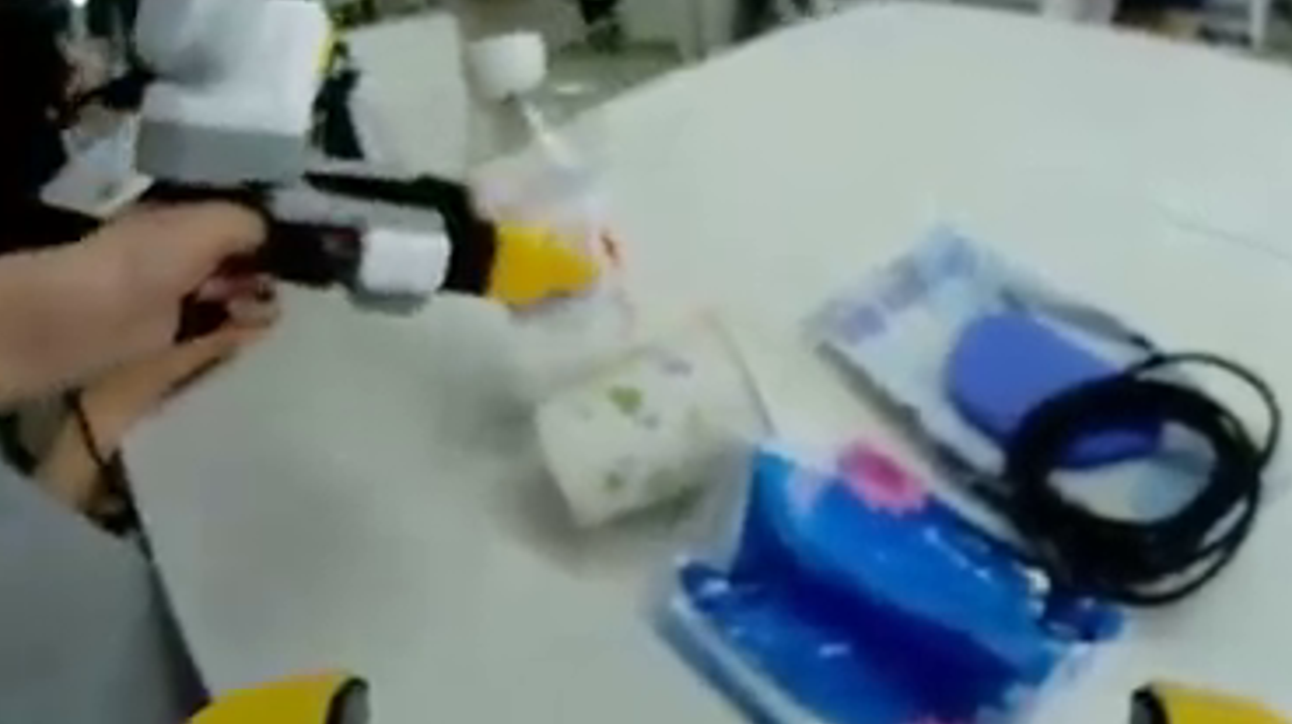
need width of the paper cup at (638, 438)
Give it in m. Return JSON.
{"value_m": 0.055}
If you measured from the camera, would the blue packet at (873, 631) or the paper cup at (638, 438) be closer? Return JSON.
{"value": "blue packet"}
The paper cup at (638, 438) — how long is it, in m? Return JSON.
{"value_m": 0.079}
